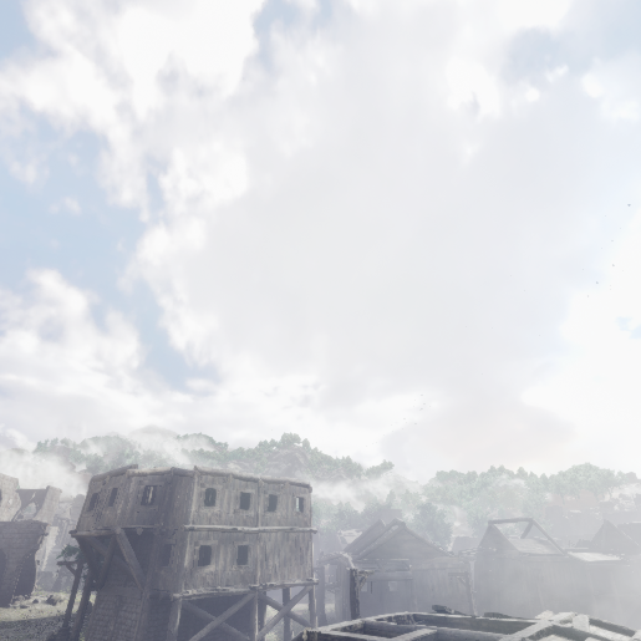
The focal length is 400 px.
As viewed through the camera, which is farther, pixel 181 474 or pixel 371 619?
pixel 181 474

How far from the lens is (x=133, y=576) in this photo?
1932 cm

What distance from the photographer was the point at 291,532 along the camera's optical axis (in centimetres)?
2430

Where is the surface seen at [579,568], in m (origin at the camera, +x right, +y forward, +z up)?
(25.24, 36.52, -24.50)

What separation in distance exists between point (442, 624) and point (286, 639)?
54.0ft

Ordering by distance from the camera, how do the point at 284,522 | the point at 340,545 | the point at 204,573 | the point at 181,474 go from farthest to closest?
the point at 340,545 > the point at 284,522 > the point at 181,474 > the point at 204,573

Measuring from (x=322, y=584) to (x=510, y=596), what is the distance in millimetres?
18726

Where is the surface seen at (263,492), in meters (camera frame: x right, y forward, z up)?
(-3.42, 23.97, -10.73)

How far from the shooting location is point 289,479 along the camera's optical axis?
25735 millimetres

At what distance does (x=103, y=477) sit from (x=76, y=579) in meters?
8.82

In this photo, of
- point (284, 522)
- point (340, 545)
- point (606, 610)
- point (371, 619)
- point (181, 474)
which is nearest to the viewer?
point (371, 619)

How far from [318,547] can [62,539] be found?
5731 cm

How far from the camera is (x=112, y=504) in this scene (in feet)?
69.4

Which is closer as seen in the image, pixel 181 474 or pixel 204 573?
pixel 204 573

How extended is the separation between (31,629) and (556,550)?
45.7m

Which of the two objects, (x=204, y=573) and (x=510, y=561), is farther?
(x=510, y=561)

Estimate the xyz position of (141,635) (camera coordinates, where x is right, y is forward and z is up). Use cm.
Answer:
(-830, 1832, -1488)

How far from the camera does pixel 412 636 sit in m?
9.38

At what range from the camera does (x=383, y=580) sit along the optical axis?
95.0 feet

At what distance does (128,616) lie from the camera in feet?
63.4

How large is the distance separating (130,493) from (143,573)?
4.04 m

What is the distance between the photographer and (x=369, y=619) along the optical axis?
11780 mm

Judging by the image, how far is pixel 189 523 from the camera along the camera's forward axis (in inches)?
781
